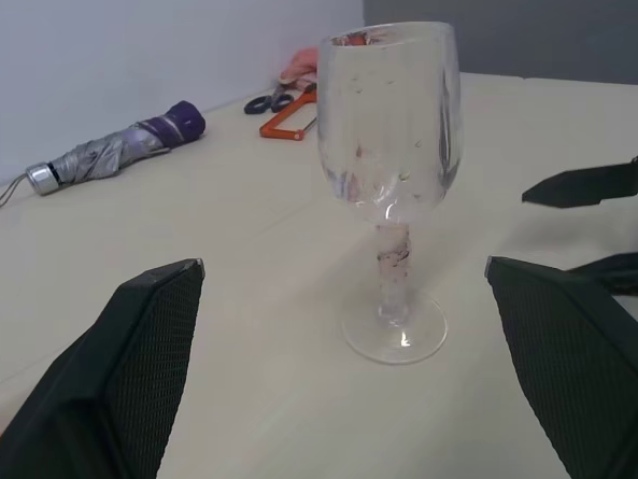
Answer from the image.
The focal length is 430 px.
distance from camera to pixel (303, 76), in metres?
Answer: Close to 0.785 m.
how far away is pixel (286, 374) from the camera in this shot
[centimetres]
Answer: Roughly 25.8 cm.
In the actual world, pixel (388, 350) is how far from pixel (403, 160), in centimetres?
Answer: I get 13.2 cm.
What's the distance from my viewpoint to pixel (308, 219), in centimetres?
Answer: Around 40.3 cm.
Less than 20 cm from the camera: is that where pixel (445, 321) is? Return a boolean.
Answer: False
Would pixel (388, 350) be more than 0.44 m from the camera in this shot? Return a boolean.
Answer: False
